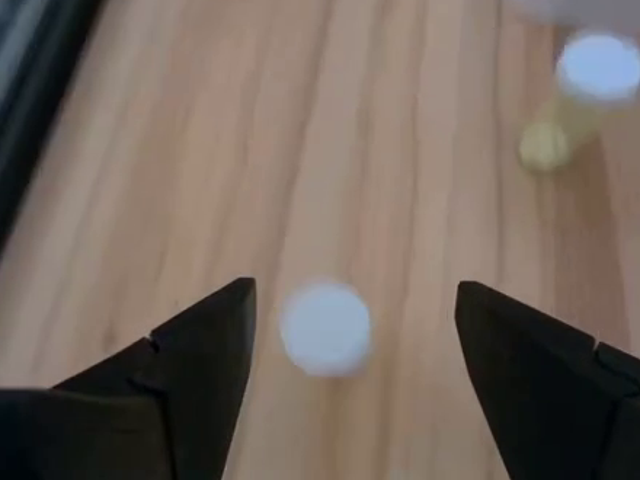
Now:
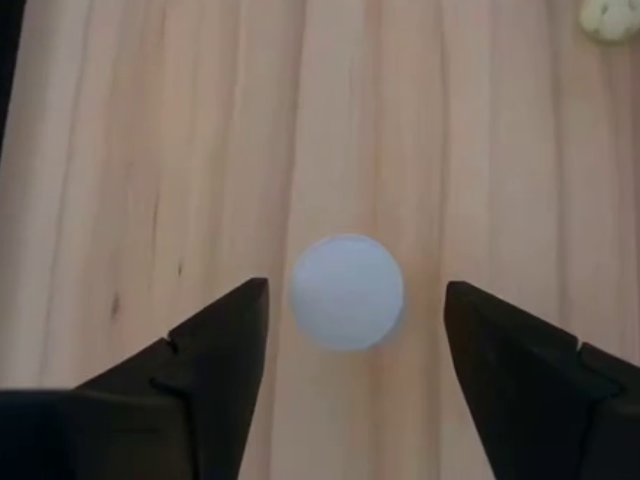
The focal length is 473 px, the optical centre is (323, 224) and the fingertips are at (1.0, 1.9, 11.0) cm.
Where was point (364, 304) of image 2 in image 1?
[340, 333]
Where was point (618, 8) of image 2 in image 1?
[546, 146]
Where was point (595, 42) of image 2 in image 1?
[530, 171]
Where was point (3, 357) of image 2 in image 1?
out of view
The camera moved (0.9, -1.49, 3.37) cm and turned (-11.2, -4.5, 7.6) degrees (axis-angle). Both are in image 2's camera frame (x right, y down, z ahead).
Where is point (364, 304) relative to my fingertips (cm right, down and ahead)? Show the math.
Match in image 1: (340, 333)
Lens distortion: small
Without the rotation = (340, 333) rotated by (11.2, 4.5, -7.6) degrees = (384, 234)
Disparity in y = 234 − 304 = -70 px
Pixels from centre = 234 − 224 = 10 px
Depth = (focal length × move down − pixels from centre × move ahead) ÷ disparity = (473 × (-1.49) − 10 × 3.37) ÷ (-70) = (-704.77 − 33.7) ÷ (-70) = -738.47 ÷ (-70) = 10.5 cm
Right of the camera = (x − centre x) × depth ÷ focal length = (364 − 323) × 10.5 ÷ 473 = 0.9 cm
Down from the camera = (y − centre y) × depth ÷ focal length = (304 − 224) × 10.5 ÷ 473 = 1.8 cm
Offset = (right, down, depth) − fingertips = (0.9, 1.8, 10.5) − (1.0, 1.9, 11.0) = (-0.1, -0.1, -0.5) cm
Is that point where the fingertips would close? yes
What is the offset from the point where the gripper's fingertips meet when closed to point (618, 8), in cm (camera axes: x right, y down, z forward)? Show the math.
Match in image 1: (546, 146)
Lens distortion: small, but the point shifts too little to triangulate reliably
Estimated depth ≈ 14.9 cm
Right of the camera = (x − centre x) × depth ÷ focal length = (618 − 323) × 14.9 ÷ 473 = 9.3 cm
Down from the camera = (y − centre y) × depth ÷ focal length = (8 − 224) × 14.9 ÷ 473 = -6.8 cm
Offset = (right, down, depth) − fingertips = (9.3, -6.8, 14.9) − (1.0, 1.9, 11.0) = (8.3, -8.7, 3.9) cm
Is that point where the fingertips would close? no
